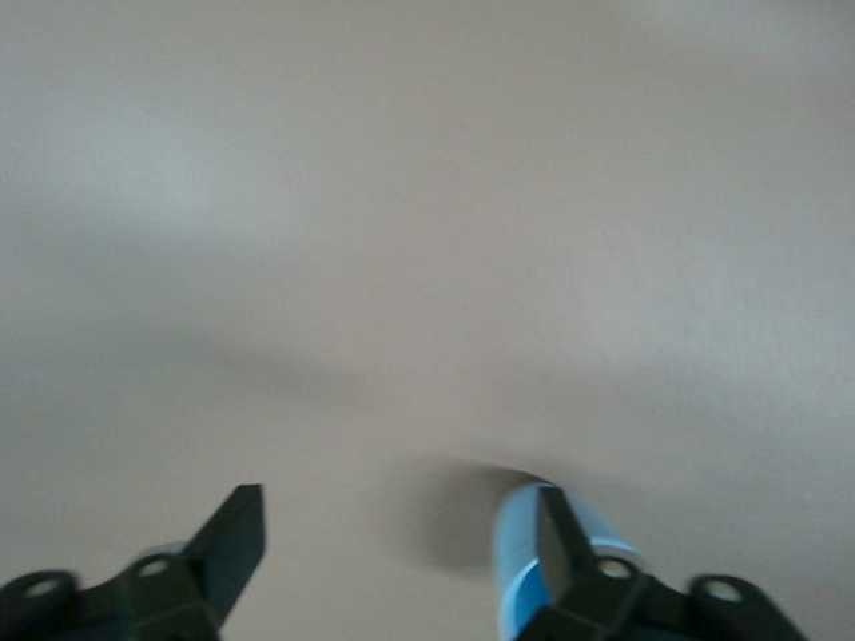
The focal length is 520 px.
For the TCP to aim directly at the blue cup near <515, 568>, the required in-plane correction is 50 mm right and 61 mm down.
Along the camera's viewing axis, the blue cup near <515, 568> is 248 mm out.
